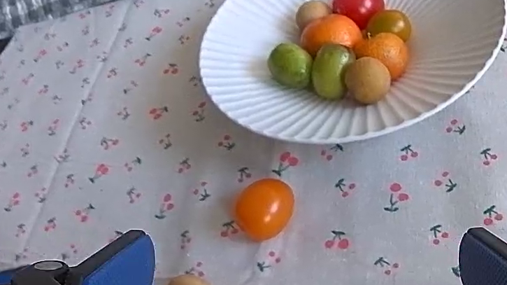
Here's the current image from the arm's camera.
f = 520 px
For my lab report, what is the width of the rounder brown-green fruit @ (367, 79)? 2.7cm
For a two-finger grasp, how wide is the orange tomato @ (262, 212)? 3.7cm
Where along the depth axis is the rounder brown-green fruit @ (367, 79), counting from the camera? 31.0cm
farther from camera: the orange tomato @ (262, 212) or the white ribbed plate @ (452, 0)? the white ribbed plate
